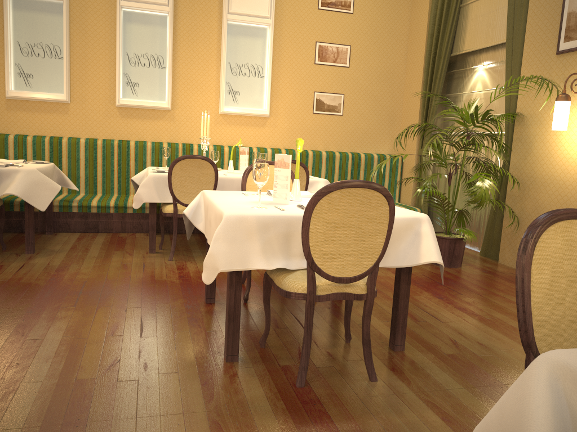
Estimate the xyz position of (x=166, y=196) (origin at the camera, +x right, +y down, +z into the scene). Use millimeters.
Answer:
(-1117, -178, 4577)

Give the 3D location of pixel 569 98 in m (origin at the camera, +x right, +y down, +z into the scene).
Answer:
(2.25, -0.94, 4.00)

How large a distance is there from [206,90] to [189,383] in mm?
4807

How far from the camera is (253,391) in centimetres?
220

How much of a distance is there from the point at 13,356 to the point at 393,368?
6.08 feet

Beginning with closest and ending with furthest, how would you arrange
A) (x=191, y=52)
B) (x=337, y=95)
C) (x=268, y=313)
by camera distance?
(x=268, y=313), (x=191, y=52), (x=337, y=95)

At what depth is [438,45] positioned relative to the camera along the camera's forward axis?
6356mm

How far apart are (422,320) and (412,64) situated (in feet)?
15.3

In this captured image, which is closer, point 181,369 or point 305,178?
point 181,369

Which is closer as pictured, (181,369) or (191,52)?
(181,369)

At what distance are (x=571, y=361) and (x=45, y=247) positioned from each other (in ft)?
15.6

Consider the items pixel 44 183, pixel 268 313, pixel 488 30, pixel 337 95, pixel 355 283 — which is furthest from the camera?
pixel 337 95

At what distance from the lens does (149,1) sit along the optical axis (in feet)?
19.6

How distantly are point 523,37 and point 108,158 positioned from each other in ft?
15.5

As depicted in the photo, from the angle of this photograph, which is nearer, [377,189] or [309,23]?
[377,189]

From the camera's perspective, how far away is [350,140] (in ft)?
23.0

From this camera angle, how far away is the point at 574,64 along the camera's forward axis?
4.27 m

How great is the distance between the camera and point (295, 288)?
90.2 inches

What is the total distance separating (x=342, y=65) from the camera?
681 cm

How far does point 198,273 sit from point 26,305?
133 cm

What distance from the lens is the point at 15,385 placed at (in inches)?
84.3

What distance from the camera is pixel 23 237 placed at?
5.09 metres

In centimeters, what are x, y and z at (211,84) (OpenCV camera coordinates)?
(-99, -169, 639)
